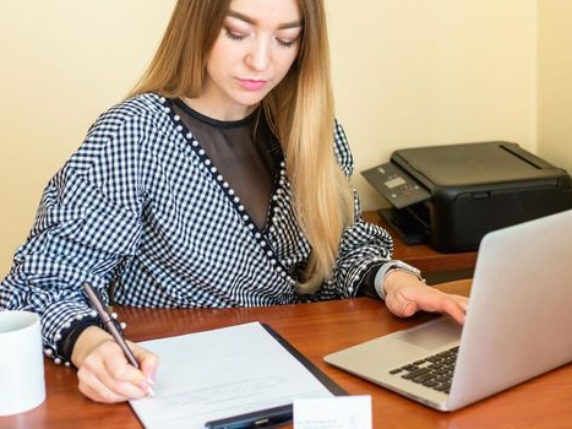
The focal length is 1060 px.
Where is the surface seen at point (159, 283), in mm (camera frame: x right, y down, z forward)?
(-198, 109, 1691)

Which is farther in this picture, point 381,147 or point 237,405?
point 381,147

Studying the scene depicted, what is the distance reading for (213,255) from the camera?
5.56 ft

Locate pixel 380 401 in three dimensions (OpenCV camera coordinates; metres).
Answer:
(0.11, 0.22, 1.23)

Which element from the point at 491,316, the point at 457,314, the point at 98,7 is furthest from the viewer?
the point at 98,7

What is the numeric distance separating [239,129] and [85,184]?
314 millimetres

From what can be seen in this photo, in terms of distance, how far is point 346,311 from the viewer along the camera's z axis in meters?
1.57

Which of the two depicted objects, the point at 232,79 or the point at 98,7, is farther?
the point at 98,7

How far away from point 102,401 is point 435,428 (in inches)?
15.6

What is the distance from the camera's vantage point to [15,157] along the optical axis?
101 inches

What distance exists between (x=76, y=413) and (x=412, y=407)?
15.3 inches

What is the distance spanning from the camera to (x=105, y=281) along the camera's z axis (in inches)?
62.2

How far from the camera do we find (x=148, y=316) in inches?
62.6

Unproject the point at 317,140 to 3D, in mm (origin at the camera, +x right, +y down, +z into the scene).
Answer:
(52, -121, 1732)

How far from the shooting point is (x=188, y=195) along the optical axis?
5.44 ft

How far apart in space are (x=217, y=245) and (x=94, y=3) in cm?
101

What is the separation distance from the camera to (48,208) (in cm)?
153

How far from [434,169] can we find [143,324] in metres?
1.00

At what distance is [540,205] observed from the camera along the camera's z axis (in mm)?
2236

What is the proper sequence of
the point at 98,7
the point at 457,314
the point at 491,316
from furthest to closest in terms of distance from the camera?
the point at 98,7
the point at 457,314
the point at 491,316

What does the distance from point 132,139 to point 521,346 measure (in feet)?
2.21

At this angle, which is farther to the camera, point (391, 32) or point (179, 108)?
point (391, 32)

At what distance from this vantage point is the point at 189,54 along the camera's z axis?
1644 millimetres
